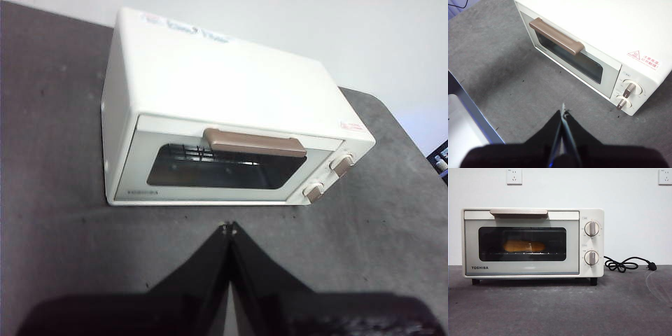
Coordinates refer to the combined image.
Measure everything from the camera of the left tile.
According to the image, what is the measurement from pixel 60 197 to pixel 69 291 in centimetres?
13.0

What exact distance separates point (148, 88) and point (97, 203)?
0.668 feet

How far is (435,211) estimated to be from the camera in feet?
2.713

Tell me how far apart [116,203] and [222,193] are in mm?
154

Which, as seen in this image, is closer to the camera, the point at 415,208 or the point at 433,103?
the point at 415,208

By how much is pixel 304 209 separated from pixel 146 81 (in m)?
0.407

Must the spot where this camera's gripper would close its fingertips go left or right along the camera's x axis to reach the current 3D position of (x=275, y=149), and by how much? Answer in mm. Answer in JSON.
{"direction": "right", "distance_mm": 53}

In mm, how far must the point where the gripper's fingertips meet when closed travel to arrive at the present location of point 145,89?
255

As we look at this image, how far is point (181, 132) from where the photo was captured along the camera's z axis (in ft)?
1.150

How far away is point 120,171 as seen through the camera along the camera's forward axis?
38.5 centimetres

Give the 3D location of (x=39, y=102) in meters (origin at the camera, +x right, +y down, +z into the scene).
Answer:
(-0.309, -0.108, 0.521)

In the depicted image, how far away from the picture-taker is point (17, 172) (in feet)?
1.417

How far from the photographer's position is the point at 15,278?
0.354 meters

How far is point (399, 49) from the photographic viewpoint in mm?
1017

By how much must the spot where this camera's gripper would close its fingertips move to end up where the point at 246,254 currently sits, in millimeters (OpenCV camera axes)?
(4, -3, -25)

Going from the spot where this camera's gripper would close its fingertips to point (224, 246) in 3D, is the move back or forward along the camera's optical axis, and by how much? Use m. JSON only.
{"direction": "back", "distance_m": 0.017}

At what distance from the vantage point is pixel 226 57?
0.456m

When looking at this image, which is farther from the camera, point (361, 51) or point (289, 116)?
point (361, 51)

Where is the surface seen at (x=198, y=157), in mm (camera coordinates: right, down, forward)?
(-39, -14, 401)

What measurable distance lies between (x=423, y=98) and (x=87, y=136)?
1.245 m

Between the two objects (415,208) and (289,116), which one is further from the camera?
(415,208)

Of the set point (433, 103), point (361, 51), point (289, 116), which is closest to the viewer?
point (289, 116)

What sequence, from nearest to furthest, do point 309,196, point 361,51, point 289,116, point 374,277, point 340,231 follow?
point 289,116 → point 309,196 → point 374,277 → point 340,231 → point 361,51

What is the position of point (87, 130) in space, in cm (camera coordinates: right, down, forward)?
(-23.4, -6.3, 52.5)

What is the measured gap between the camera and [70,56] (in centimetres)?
62.4

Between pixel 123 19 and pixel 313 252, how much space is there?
0.468 metres

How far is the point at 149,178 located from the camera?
16.24 inches
